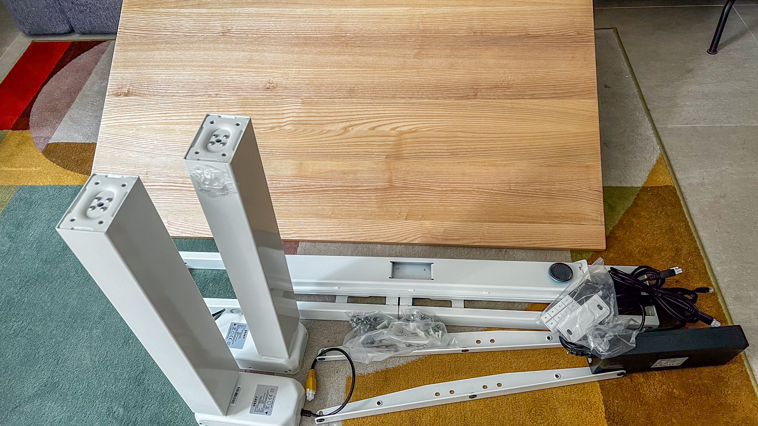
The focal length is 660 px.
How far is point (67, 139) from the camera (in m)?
2.015
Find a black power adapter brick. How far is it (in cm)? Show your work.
Location: (678, 349)
Edges: (590, 365), (746, 339)
Span in pixels = √((746 − 590)² + (365 − 339)²) = 158 px
Real span ≈ 31.9 cm
Depth = focal length × real span ÷ span in pixels = 660 × 31.9 ÷ 158 = 133.3 cm
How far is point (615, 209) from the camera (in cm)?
168.5
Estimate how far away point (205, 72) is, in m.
1.759
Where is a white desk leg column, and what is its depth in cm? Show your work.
Location: (248, 239)
Edges: (214, 114), (284, 371)
Span in pixels = √((284 − 214)² + (371 − 114)²) = 266 px
Real span ≈ 45.8 cm
Depth = focal length × real span ÷ span in pixels = 660 × 45.8 ÷ 266 = 113.6 cm
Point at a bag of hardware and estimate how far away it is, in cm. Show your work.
Location: (393, 334)
Edges: (345, 338), (446, 330)
Span in pixels = √((446 − 345)² + (338 − 330)²) = 101 px
Real span ≈ 21.9 cm
Depth = focal length × real span ÷ span in pixels = 660 × 21.9 ÷ 101 = 143.1 cm
